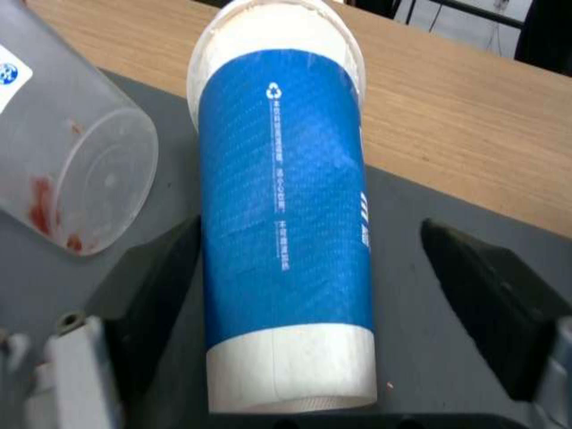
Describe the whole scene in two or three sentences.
A blue and white paper cup lies on a dark grey mat on a wood-grain table, between two black gripper fingers. To its left is a translucent plastic cup with reddish stains and part of a white and blue label. Some dark shapes and a pale floor can be seen beyond the table's edge.
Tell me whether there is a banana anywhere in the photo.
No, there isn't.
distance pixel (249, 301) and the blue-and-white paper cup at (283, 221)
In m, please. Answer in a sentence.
Taking depth into account, pixel (249, 301) and the blue-and-white paper cup at (283, 221) are 0.022 m apart.
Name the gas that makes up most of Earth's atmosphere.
Nitrogen
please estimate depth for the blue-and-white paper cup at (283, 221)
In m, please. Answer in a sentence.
Seen from the camera, the blue-and-white paper cup at (283, 221) lies at a depth of 0.095 m.
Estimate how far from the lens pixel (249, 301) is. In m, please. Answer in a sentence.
The depth of pixel (249, 301) is 0.090 m.
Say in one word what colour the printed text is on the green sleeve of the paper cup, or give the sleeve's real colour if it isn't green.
Blue
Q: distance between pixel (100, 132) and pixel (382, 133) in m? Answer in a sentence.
As the crow flies, pixel (100, 132) to pixel (382, 133) is 0.202 m.
